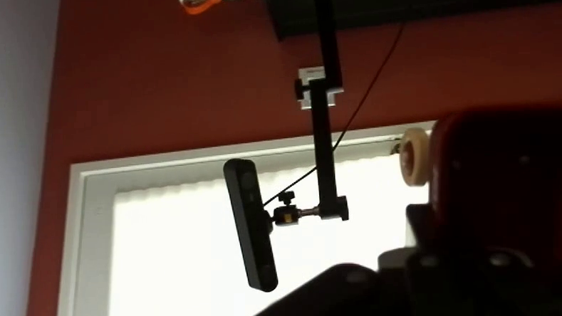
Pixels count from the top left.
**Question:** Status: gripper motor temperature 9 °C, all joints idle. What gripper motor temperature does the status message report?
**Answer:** 9 °C

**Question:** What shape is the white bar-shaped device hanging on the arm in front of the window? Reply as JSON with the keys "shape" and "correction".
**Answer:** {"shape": "long and narrow with rounded ends", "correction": "the device is black, not white"}

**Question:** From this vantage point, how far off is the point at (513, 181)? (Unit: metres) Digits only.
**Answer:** 0.15

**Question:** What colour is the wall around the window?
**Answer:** Dark red

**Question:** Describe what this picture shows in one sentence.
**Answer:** A black bar-shaped device hangs from a jointed black arm in front of a bright window set in a reddish wall, with dark, blurry equipment close to the camera at the lower right.

